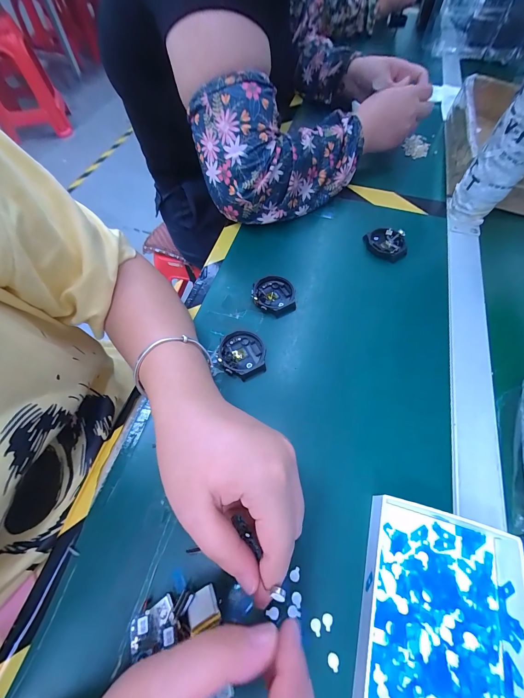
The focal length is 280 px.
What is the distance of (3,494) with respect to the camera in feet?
0.644

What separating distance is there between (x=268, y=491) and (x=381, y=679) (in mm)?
169

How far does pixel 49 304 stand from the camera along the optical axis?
0.778 feet

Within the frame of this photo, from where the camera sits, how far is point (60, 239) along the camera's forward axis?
0.718ft

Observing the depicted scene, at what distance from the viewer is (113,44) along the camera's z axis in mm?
432

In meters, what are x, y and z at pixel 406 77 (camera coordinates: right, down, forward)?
(0.222, -0.417, 0.432)

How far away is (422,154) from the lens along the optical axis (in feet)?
1.657

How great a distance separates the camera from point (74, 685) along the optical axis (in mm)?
179

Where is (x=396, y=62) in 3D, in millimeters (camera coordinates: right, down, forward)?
(224, -477, 468)

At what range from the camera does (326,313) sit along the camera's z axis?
329 mm

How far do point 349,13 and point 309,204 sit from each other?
32.33 inches

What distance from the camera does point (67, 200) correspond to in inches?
8.62

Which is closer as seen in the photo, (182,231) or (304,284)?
(304,284)

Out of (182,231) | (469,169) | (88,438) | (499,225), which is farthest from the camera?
(182,231)

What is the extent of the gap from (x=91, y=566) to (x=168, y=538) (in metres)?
0.058

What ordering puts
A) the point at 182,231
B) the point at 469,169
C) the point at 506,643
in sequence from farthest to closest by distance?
the point at 182,231 > the point at 469,169 > the point at 506,643

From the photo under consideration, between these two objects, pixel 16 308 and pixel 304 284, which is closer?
pixel 16 308

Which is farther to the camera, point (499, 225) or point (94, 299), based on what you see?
point (499, 225)

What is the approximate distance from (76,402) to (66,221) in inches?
6.10

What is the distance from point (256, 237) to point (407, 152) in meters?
0.354

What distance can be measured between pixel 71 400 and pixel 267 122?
1.196ft

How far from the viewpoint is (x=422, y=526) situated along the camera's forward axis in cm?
22.6

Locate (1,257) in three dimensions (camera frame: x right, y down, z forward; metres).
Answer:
(-0.169, -0.059, 0.182)
